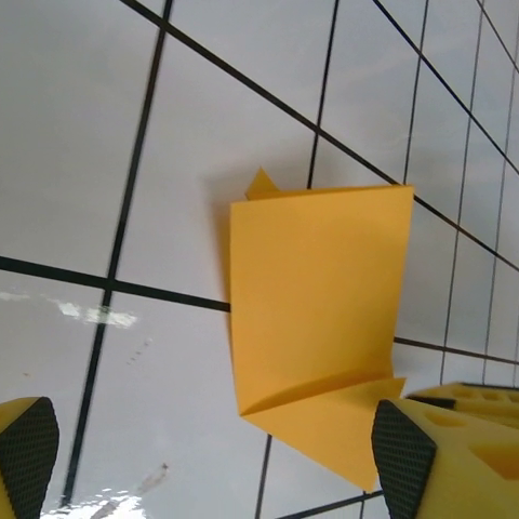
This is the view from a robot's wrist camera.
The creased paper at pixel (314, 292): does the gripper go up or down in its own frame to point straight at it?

down

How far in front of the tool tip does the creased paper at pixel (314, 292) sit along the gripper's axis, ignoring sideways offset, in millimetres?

approximately 107 mm

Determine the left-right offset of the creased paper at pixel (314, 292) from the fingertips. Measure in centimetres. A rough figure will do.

5 cm to the right

